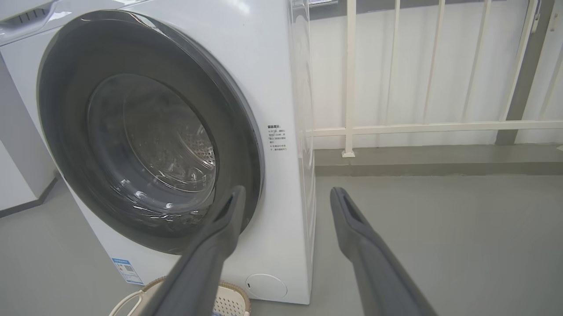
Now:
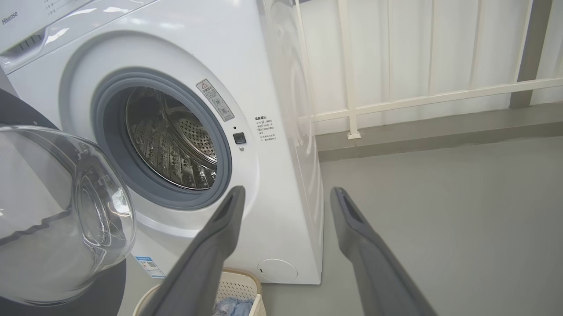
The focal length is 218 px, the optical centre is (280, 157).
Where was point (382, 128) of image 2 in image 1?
[375, 150]
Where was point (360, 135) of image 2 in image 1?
[354, 154]
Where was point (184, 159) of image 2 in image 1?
[176, 160]
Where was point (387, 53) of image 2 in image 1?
[388, 79]
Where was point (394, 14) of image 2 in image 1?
[398, 43]
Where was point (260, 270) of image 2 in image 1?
[248, 285]
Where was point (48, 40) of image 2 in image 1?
[53, 17]
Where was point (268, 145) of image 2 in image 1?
[277, 155]
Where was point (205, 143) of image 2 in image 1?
[200, 145]
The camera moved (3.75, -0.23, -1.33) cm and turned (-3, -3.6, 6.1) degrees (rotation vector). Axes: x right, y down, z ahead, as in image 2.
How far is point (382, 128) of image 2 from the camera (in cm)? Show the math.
In image 1: (375, 150)
Lens distortion: small
With the camera's turn undone = (375, 150) rotated by (3, 3.6, -6.1) degrees = (390, 127)
Shift in x = 390 - 382 = 8 px, too small to triangulate
Depth ≈ 120.8 cm
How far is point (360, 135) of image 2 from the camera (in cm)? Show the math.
In image 1: (354, 154)
Lens distortion: small
With the camera's turn undone = (354, 154) rotated by (3, 3.6, -6.1) degrees = (368, 134)
Shift in x = 368 - 360 = 8 px, too small to triangulate
Depth ≈ 119.4 cm
